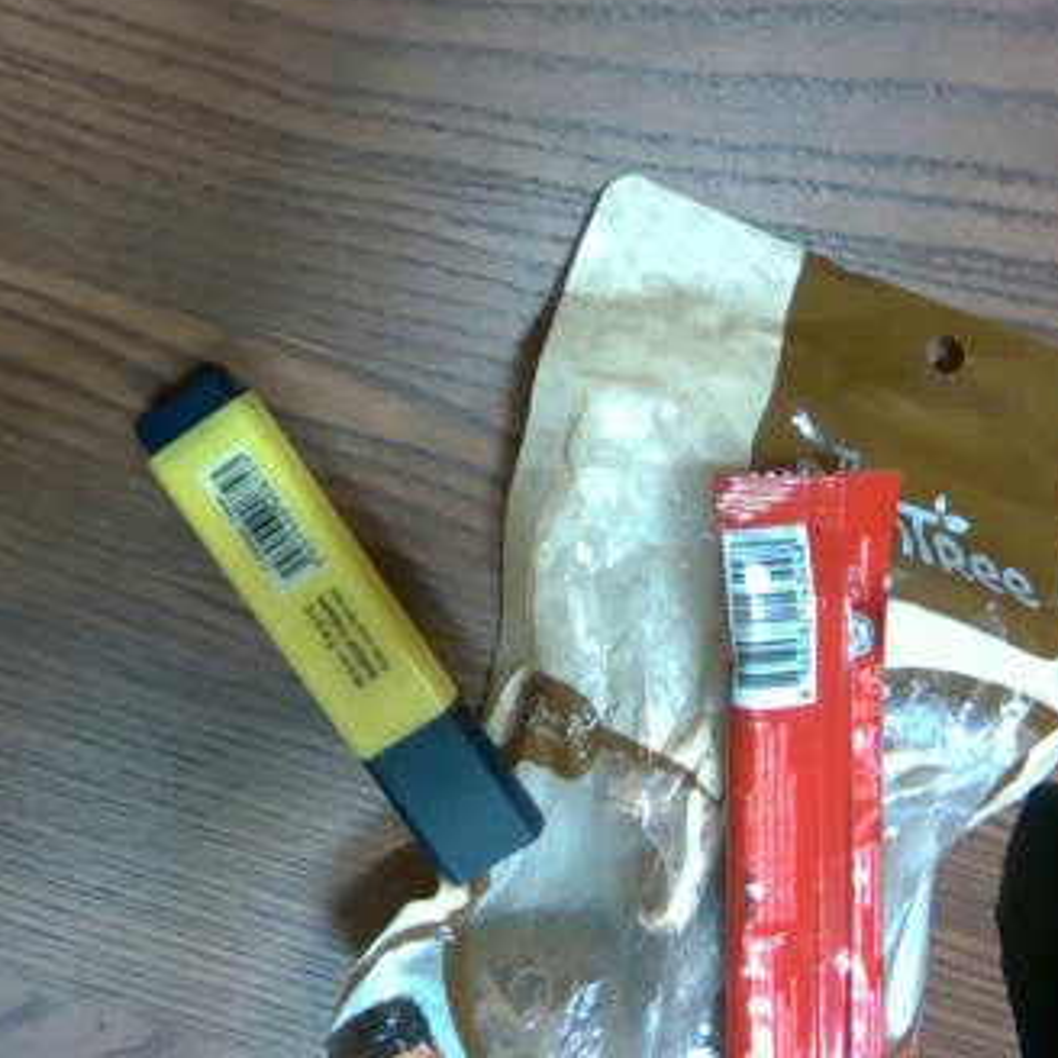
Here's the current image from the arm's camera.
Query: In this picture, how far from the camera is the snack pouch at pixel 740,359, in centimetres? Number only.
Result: 20.3
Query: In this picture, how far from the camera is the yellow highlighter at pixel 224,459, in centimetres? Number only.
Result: 20.4
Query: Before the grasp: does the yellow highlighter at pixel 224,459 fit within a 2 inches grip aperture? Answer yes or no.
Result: yes
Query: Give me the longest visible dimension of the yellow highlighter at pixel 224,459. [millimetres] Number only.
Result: 116
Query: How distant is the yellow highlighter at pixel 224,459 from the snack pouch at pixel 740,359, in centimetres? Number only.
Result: 10.2
